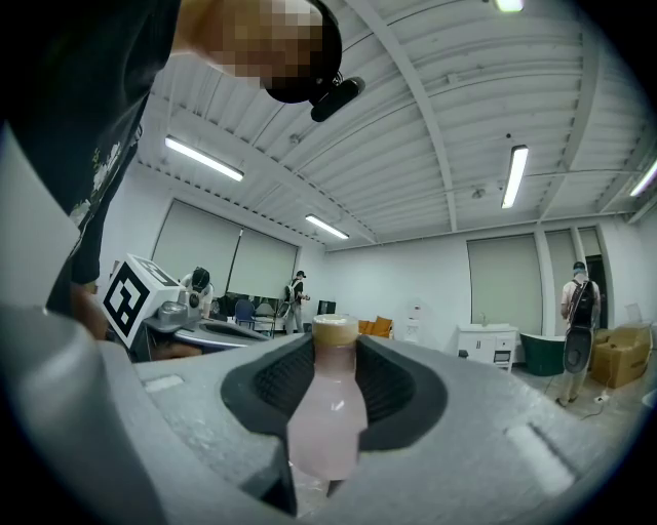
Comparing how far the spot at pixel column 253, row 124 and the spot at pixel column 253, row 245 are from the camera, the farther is the spot at pixel column 253, row 245.
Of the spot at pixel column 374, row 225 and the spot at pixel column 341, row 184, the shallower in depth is the spot at pixel column 341, row 184.
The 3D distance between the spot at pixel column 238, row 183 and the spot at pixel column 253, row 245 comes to 1.92 metres.
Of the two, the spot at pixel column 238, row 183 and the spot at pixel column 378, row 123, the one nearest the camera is the spot at pixel column 378, row 123.
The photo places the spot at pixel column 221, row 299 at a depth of 3.42 metres.
